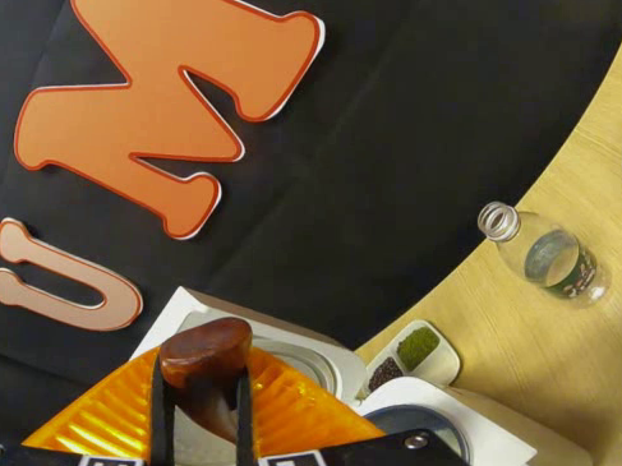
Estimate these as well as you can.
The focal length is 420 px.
The surface at (44, 364) sits 786 millimeters from the camera.
The surface at (428, 419) sits 345 millimeters from the camera.
The surface at (0, 430) sits 609 millimeters from the camera.
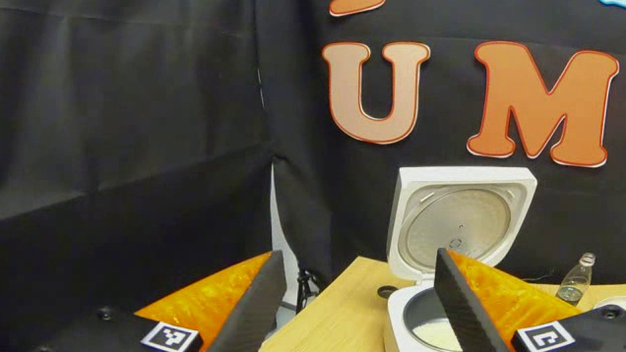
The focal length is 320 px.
The surface at (454, 16) sits 619 millimeters from the camera.
The surface at (227, 151) sits 871 millimeters from the camera.
The surface at (534, 201) sits 638 millimeters from the camera.
